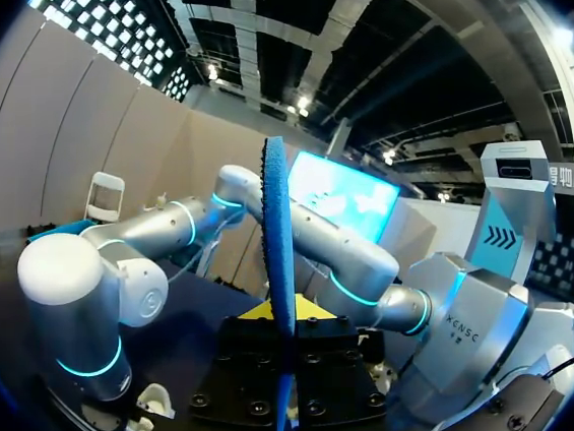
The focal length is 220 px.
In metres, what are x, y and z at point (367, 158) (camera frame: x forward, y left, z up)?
(7.990, -3.215, 2.300)

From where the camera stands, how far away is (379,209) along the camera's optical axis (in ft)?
5.638

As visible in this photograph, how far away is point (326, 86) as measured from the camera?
572.3 cm

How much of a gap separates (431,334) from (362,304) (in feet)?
0.687

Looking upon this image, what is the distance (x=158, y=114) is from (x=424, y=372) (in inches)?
117.26

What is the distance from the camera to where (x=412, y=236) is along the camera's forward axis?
95.33 inches

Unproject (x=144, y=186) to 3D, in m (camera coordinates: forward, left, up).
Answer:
(2.272, 1.798, 0.361)

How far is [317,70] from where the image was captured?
4.821 m

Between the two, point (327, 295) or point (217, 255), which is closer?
point (327, 295)

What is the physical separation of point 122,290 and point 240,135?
2432 millimetres

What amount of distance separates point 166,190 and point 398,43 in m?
5.158

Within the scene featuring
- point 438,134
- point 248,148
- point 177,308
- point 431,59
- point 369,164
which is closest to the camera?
point 177,308

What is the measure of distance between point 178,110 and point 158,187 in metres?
1.014

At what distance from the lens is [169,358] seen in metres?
0.466

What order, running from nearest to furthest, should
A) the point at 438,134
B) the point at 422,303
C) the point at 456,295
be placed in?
the point at 456,295 < the point at 422,303 < the point at 438,134

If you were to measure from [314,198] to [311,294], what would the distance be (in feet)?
3.374

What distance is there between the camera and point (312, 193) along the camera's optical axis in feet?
6.628

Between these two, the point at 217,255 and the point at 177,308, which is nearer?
the point at 177,308

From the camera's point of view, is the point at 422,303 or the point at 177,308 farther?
the point at 177,308

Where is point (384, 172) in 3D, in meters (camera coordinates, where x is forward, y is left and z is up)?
(7.977, -3.956, 1.749)

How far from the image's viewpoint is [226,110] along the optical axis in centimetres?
777.1

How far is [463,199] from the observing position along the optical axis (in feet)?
21.269

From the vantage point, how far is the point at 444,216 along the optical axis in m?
2.401
